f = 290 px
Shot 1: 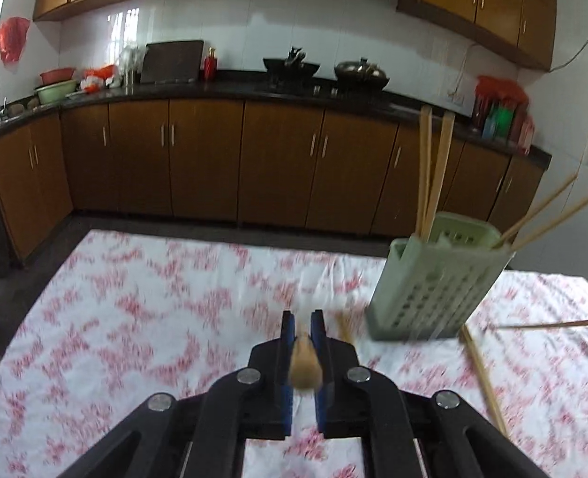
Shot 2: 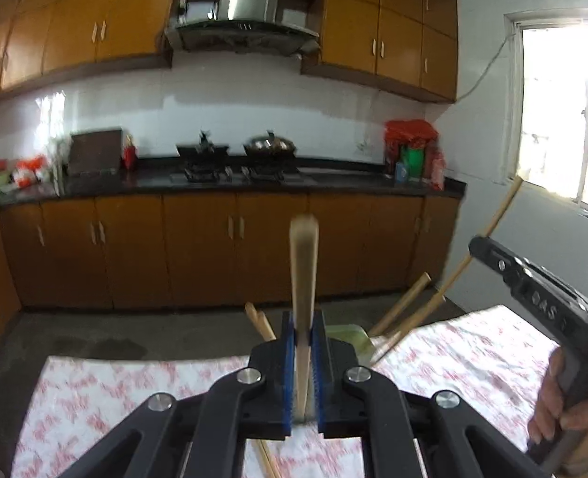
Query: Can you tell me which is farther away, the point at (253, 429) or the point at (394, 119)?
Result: The point at (394, 119).
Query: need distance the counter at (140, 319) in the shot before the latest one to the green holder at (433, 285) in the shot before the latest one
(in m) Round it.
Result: 0.3 m.
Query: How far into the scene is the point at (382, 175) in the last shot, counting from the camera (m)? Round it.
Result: 2.1 m.
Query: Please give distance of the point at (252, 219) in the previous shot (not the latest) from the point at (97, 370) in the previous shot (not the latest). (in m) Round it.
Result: 1.4 m.
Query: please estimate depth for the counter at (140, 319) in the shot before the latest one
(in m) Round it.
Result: 0.3 m.
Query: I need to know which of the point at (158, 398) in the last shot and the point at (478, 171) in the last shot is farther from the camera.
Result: The point at (478, 171) in the last shot.
